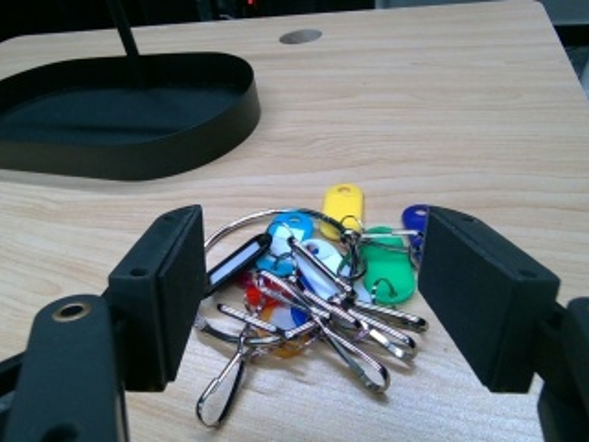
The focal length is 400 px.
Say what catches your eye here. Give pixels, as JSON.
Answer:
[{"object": "large ring", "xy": [260, 216]}]

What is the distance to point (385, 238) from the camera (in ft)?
0.64

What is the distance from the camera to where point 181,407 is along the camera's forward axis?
5.99 inches

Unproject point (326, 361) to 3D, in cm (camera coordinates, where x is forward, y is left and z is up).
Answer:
(16.0, -1.3, -5.6)

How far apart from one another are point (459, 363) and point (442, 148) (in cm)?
14.8

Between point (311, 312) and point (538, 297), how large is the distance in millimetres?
99

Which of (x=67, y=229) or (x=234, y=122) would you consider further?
(x=234, y=122)

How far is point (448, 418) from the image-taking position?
13.9cm

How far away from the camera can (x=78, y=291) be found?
20.3cm

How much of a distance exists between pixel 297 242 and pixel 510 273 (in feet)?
0.36

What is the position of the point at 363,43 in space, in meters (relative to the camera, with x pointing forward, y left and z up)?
(0.414, -0.071, 0.183)

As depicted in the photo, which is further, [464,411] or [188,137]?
[188,137]

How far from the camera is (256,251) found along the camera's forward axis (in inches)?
7.28

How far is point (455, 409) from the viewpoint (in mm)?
141

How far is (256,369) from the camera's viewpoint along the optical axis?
0.16 m

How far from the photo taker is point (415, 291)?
18.0cm

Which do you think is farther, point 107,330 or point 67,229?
point 67,229

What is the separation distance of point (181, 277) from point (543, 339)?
6.8 cm
